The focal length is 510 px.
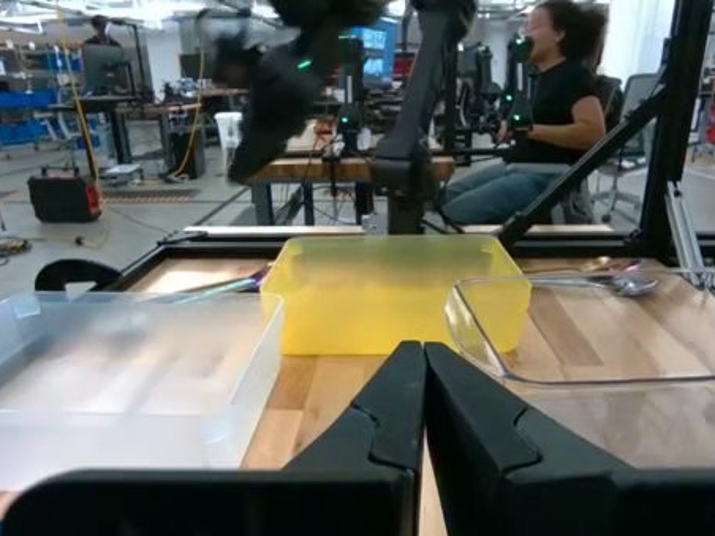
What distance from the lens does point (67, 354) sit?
50.4 cm

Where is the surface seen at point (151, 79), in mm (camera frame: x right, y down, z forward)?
(-2011, -1839, 5093)

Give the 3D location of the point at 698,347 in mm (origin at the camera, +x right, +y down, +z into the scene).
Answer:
(337, 78, 486)

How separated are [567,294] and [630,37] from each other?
4.890 m

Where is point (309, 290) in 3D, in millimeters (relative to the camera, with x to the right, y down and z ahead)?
(-44, 20, 477)

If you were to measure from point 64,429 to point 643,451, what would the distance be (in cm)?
38.4

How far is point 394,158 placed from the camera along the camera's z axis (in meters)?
0.695

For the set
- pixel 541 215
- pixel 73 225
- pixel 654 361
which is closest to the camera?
pixel 654 361

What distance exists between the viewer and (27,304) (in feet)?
1.609

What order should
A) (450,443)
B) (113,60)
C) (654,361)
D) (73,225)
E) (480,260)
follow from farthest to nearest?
(113,60) → (73,225) → (480,260) → (654,361) → (450,443)

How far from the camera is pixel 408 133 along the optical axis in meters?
0.699

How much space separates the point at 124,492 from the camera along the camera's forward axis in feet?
0.114

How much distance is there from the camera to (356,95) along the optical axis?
6.047ft

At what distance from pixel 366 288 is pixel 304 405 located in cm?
11.9

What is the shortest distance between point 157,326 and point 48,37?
212.57 inches

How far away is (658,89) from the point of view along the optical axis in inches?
25.84

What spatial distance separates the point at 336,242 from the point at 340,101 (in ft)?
4.397

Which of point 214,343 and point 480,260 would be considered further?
point 480,260

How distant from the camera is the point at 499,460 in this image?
0.060 metres

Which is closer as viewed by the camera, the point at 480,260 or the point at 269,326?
the point at 269,326

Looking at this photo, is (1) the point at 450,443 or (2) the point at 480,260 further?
(2) the point at 480,260

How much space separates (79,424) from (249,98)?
1.034ft

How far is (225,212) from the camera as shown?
4408 mm
